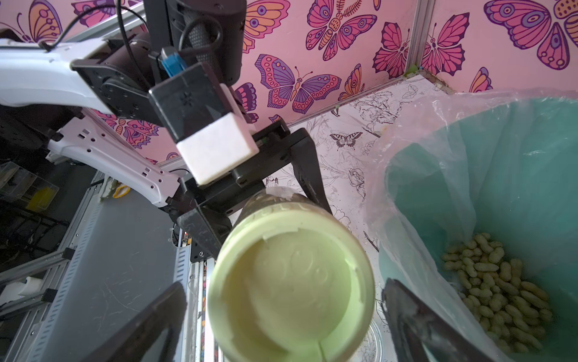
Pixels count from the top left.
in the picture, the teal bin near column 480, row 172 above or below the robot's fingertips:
above
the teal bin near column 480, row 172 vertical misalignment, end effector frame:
2 centimetres down
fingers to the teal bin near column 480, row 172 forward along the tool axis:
17 centimetres
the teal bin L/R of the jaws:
right
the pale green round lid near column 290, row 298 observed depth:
10 centimetres
